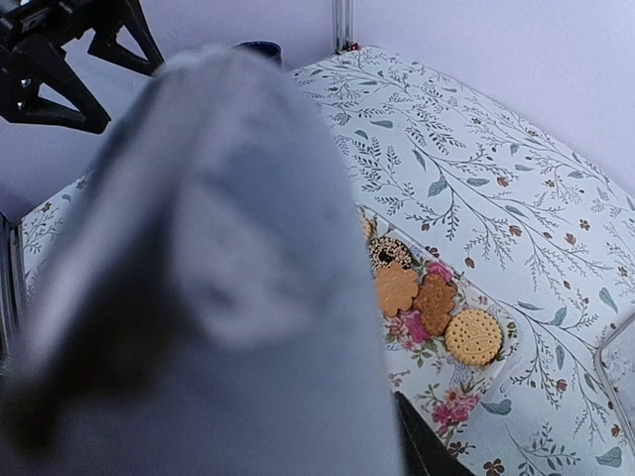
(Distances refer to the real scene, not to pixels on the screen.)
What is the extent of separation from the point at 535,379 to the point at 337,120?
0.381m

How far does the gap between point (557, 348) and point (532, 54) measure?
404 mm

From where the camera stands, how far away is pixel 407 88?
491mm

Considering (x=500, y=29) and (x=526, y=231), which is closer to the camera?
(x=526, y=231)

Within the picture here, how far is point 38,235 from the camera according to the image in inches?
13.42

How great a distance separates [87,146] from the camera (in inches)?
16.75

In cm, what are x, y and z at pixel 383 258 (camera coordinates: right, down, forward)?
(5.4, 1.9, 28.1)

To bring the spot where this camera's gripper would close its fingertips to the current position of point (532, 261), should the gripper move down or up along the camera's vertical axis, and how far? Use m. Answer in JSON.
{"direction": "up", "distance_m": 0.027}

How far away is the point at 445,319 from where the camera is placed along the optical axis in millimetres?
249

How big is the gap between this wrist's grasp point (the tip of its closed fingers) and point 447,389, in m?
0.176

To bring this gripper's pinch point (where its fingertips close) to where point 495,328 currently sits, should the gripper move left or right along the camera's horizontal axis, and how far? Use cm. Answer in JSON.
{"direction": "right", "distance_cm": 14.1}

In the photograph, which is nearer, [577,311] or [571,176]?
[577,311]

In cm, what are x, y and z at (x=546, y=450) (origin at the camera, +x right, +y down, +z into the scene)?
(17.9, 16.9, 18.6)

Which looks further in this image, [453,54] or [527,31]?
[453,54]

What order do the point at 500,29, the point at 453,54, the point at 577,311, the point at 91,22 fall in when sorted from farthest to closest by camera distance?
the point at 453,54, the point at 500,29, the point at 577,311, the point at 91,22

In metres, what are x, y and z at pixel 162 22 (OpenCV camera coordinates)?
(-0.232, -0.317, 0.395)

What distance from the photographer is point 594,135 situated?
1.195 feet

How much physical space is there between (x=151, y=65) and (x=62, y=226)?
0.263 meters

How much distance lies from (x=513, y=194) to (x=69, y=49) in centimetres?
60.6

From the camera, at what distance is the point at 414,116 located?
1.448ft

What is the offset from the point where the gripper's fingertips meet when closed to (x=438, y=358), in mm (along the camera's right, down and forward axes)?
(92, 43, 148)

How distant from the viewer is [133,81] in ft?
1.393

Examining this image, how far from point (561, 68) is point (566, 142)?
115 millimetres

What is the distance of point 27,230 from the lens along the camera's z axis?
0.348 meters

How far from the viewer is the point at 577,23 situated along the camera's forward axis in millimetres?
292

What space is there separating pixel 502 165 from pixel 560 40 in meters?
0.213

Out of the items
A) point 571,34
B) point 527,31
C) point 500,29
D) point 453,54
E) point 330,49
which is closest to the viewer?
point 571,34
